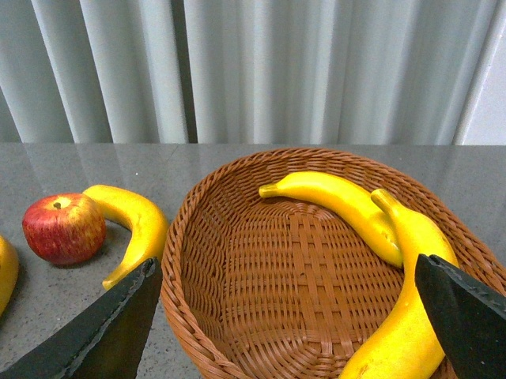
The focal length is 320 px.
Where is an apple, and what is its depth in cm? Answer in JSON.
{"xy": [64, 224], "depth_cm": 29.9}
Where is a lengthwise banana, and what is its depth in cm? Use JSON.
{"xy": [403, 350], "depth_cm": 18.1}
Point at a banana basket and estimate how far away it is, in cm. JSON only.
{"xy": [274, 290], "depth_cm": 28.2}
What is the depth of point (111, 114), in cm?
61.2
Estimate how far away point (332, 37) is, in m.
0.538
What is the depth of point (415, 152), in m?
0.586
